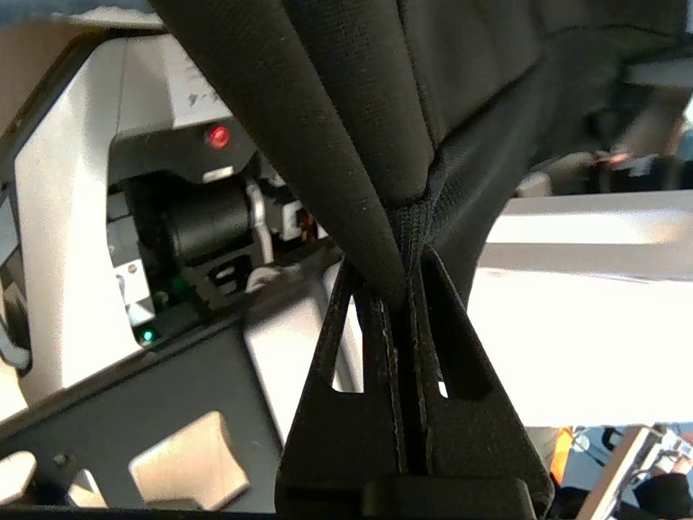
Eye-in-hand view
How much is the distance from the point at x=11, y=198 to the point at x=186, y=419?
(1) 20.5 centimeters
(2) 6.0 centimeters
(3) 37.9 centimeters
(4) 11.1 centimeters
(3)
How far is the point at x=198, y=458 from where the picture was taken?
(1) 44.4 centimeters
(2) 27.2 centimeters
(2)
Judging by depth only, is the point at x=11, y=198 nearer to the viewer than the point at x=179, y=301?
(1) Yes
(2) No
(1)
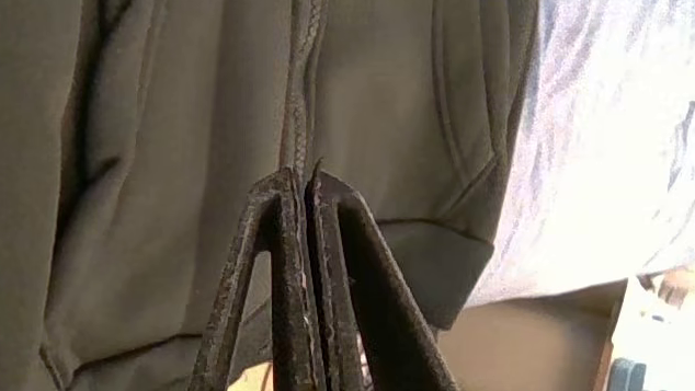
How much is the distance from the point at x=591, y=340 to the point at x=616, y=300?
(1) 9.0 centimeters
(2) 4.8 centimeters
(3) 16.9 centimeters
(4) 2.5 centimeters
(1)
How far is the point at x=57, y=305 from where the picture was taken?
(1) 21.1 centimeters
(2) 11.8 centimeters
(1)
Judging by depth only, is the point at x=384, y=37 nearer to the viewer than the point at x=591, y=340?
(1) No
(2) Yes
(2)
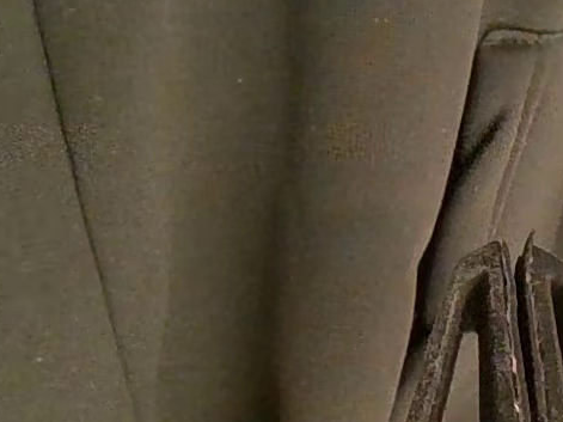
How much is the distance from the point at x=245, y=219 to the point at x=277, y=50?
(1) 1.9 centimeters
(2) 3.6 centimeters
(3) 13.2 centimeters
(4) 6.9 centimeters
(2)
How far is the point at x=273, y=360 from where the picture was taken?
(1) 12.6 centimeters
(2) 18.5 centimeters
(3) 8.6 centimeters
(2)
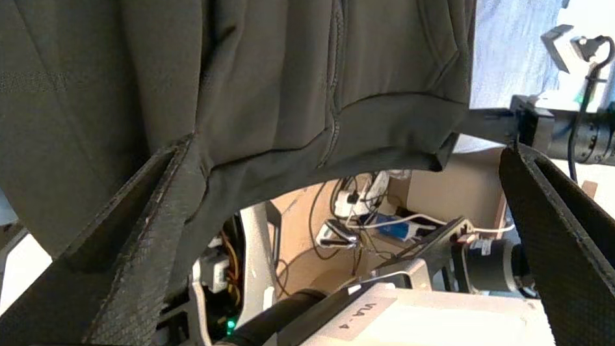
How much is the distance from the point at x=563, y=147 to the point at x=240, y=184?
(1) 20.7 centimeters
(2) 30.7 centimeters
(2)
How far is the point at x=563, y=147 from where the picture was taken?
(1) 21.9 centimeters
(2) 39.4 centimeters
(2)
